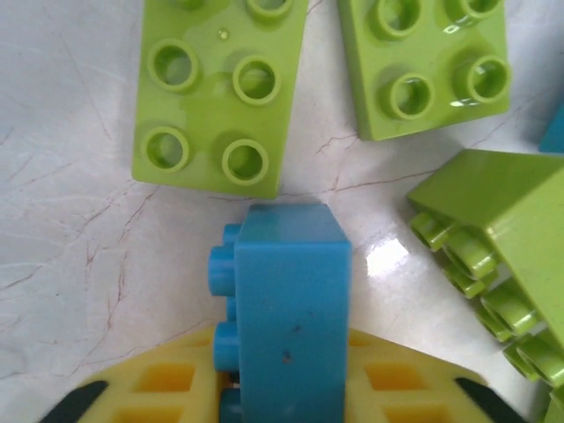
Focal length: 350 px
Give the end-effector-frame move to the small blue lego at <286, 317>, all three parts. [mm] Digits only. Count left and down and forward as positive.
(-1, -30, -23)
